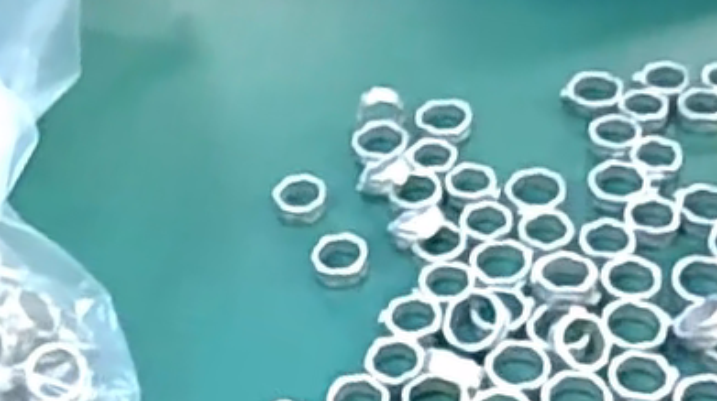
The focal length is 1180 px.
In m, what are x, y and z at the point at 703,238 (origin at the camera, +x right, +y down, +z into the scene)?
(0.124, 0.014, 0.431)

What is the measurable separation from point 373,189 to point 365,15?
0.140 metres

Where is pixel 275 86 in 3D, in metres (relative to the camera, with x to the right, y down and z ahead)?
(-0.037, -0.051, 0.531)

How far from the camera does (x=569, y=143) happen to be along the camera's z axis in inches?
18.92

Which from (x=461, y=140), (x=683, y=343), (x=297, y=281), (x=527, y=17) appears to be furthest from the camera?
(x=527, y=17)

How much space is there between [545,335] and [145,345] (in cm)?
13.8

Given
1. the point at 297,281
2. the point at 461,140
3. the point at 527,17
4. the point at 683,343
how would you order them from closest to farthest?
the point at 683,343 < the point at 297,281 < the point at 461,140 < the point at 527,17

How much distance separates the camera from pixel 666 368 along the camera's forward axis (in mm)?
388

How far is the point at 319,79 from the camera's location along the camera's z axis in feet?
1.752

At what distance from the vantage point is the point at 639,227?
17.23 inches

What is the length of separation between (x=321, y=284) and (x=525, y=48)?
6.81 inches

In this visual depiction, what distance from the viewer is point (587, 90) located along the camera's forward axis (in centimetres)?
49.8

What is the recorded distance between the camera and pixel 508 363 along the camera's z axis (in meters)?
0.394

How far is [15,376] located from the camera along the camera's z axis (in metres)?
0.391

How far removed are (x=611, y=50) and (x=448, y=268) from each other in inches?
6.43

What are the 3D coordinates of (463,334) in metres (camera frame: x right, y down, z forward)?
(0.036, 0.046, 0.410)

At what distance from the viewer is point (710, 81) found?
19.45 inches

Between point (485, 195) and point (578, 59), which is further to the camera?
point (578, 59)

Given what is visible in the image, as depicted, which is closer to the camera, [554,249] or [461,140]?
[554,249]

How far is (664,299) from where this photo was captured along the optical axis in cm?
41.4

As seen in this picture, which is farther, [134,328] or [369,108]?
[369,108]

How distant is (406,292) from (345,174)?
0.071m

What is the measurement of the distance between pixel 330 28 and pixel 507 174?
0.143 metres
